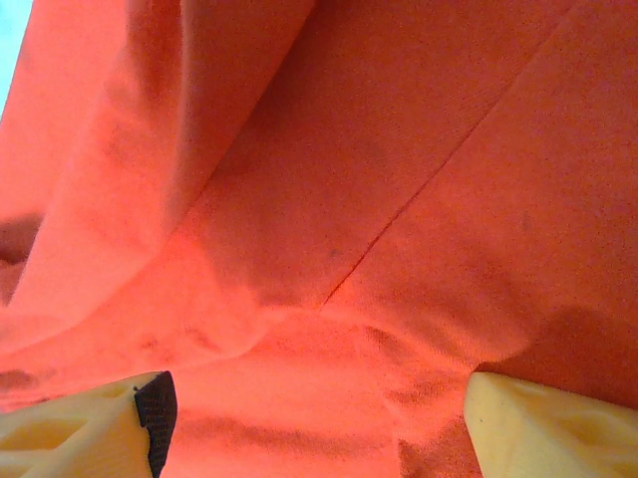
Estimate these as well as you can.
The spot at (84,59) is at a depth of 4.8 in.
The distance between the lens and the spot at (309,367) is 4.2 in.
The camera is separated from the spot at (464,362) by 3.5 in.
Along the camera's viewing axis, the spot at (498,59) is 2.9 in out.
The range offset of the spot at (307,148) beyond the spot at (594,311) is 0.9 in.
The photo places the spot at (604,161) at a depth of 2.7 in.
